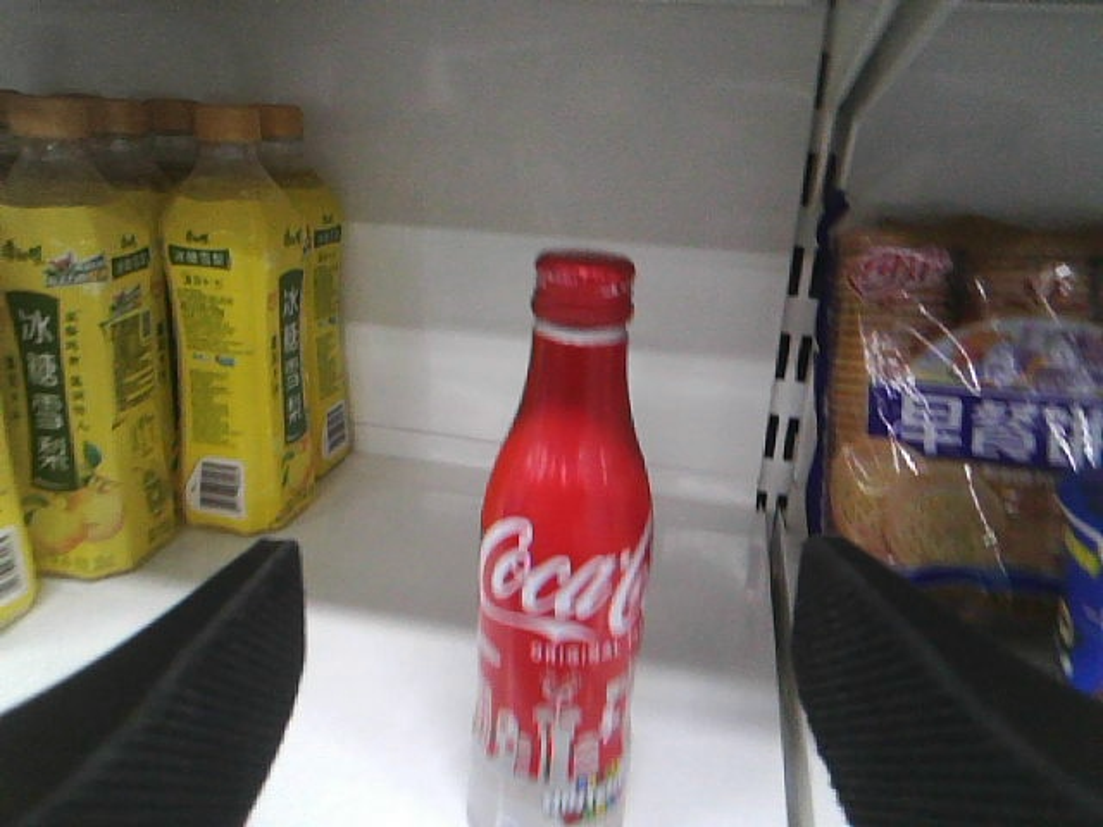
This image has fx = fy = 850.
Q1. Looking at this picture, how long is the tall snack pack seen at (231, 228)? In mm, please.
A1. 214 millimeters

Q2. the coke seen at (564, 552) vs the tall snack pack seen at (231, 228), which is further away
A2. the tall snack pack

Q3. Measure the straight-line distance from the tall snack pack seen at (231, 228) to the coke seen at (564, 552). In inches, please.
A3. 10.2 inches

